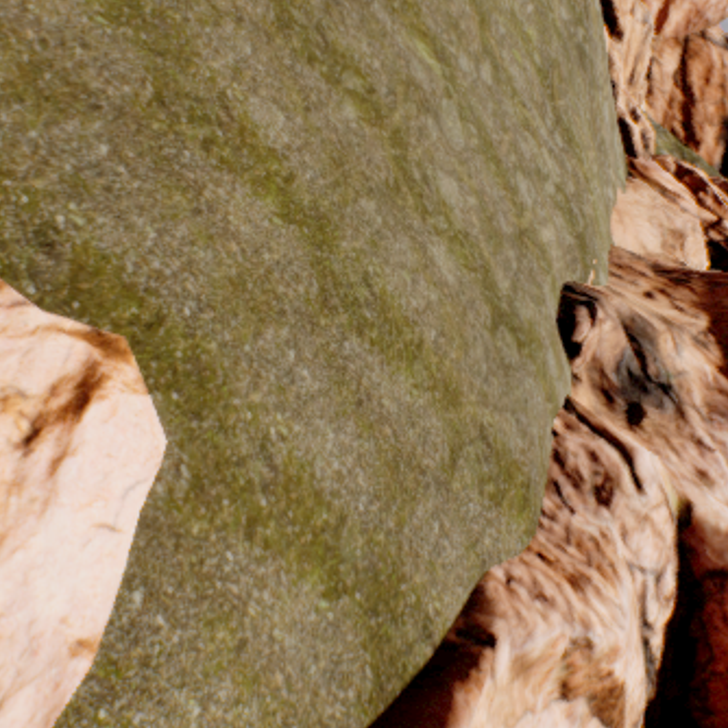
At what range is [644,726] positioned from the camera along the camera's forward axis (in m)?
13.5

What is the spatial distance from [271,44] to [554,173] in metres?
9.97

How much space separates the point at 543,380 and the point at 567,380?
210cm

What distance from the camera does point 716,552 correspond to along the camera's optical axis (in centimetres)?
1358

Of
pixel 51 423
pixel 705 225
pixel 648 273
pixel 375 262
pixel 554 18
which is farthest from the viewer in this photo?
pixel 705 225

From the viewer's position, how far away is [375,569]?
8460 mm

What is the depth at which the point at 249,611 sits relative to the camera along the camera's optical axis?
7.05m

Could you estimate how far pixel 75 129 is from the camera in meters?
7.24

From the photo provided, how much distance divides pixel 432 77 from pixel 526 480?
7.70m

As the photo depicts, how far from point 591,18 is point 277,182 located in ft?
68.7

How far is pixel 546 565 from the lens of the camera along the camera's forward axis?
1075 centimetres

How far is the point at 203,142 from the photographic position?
8.30m

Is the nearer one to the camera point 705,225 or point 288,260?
point 288,260

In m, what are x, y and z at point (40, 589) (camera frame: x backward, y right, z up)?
(-5.63, -2.31, -1.58)

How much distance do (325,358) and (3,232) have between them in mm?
3744

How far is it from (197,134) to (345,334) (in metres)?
3.08

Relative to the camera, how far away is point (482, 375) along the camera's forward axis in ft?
37.3

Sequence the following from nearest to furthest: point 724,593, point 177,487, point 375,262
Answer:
point 177,487 → point 375,262 → point 724,593

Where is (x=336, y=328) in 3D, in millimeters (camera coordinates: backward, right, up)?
(-9080, -317, 511)

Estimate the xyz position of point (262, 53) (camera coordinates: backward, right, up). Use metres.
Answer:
(-9.60, -1.44, 4.46)

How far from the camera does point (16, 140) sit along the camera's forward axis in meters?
6.82

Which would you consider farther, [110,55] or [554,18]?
[554,18]

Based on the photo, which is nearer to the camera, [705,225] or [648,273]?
[648,273]
